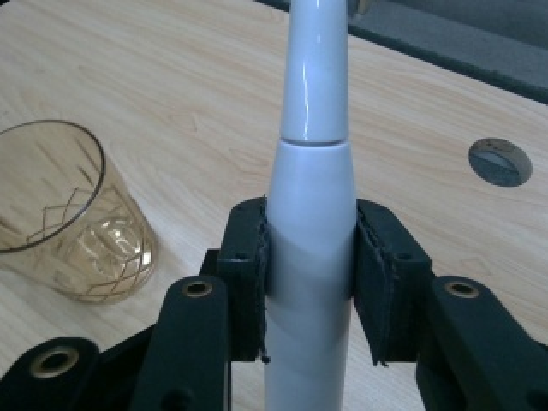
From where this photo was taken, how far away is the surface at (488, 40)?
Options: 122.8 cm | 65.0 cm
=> 122.8 cm
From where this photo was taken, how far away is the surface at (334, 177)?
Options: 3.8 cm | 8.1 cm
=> 8.1 cm
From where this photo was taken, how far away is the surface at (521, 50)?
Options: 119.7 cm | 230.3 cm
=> 119.7 cm
